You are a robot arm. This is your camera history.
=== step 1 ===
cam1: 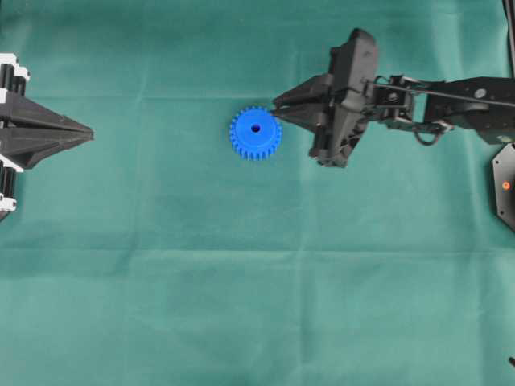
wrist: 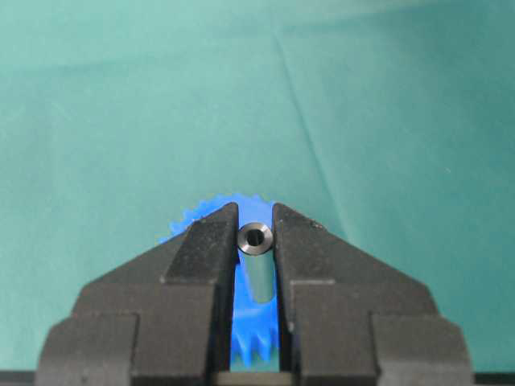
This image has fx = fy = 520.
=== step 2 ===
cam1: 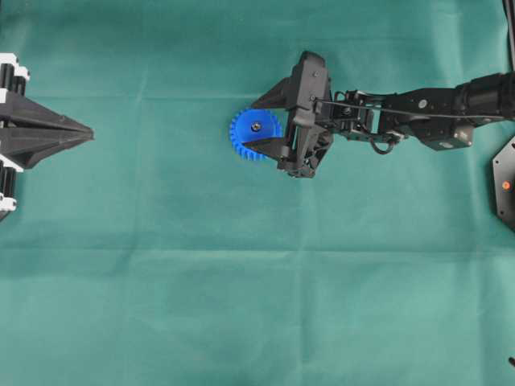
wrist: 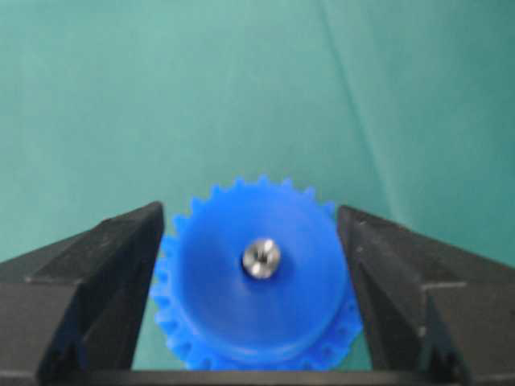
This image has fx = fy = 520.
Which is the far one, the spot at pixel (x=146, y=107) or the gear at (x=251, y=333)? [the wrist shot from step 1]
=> The spot at pixel (x=146, y=107)
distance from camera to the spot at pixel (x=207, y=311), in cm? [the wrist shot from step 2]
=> 16.7 centimeters
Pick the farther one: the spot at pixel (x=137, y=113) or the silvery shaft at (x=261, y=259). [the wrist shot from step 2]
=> The spot at pixel (x=137, y=113)
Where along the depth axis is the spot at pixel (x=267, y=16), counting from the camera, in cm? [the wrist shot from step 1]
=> 38.3 centimeters
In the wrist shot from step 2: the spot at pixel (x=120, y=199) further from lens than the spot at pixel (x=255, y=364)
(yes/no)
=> Yes
